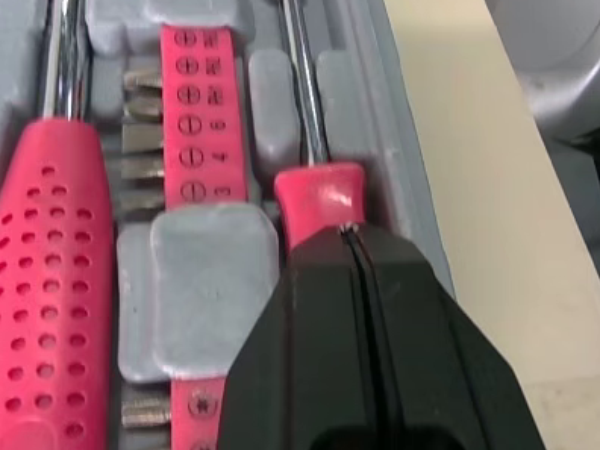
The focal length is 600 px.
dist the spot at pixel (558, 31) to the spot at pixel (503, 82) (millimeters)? 145
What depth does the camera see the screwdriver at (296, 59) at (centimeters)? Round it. 13
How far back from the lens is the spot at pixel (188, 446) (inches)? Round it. 4
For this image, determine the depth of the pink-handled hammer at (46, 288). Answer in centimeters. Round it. 10
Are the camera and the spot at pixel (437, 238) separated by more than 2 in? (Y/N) Y
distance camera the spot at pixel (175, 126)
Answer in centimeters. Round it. 11
